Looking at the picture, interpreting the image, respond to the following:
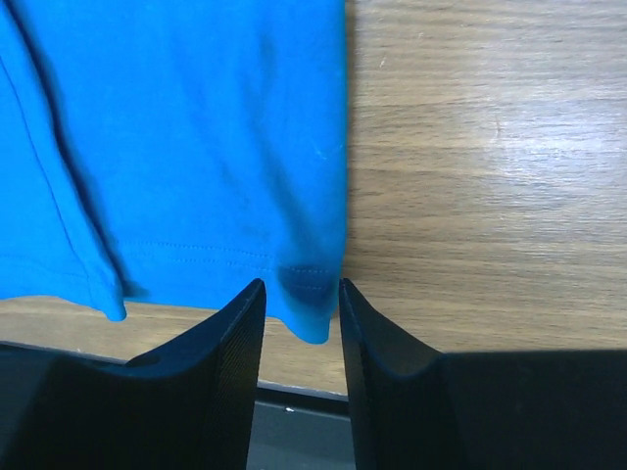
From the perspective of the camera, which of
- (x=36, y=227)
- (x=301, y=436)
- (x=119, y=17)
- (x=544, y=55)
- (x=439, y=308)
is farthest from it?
(x=301, y=436)

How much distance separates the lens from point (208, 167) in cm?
15.1

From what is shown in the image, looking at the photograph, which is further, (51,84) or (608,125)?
(51,84)

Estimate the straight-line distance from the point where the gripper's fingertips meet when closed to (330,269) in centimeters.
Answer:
1.6

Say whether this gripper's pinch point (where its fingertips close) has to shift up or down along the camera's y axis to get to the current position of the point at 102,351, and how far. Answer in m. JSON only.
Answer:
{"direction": "down", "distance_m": 0.050}

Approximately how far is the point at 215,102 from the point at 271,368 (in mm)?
136

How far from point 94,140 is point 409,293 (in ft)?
0.470

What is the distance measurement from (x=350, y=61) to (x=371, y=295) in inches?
3.63

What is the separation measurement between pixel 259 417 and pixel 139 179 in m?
0.152

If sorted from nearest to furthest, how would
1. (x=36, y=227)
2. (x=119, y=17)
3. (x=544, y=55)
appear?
(x=544, y=55) → (x=119, y=17) → (x=36, y=227)

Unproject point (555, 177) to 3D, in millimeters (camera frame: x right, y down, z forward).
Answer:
(78, -19, 124)

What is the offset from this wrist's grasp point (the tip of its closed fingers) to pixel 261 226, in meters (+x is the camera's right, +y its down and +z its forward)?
(-0.017, -0.024, 0.010)

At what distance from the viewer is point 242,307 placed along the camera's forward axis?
0.367 ft

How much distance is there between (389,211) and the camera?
0.144m

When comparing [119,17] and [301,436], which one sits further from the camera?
[301,436]

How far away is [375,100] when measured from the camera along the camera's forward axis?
0.127m

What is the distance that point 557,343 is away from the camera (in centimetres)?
15.3

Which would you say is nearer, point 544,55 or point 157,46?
point 544,55

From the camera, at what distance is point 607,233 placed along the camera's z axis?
0.422 ft

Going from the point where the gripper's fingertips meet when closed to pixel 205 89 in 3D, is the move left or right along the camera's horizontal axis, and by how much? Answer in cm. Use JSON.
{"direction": "left", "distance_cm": 3.3}

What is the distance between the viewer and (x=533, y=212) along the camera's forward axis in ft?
0.432

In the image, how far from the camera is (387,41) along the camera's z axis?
0.388 ft

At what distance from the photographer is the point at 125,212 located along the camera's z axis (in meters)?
0.169

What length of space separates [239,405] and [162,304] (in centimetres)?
11.5

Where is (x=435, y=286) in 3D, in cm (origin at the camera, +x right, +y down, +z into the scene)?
(4.8, 2.0, 15.5)

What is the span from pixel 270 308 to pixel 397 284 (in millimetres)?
58

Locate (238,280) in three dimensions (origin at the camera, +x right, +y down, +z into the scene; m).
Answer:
(-0.035, 0.020, 0.175)
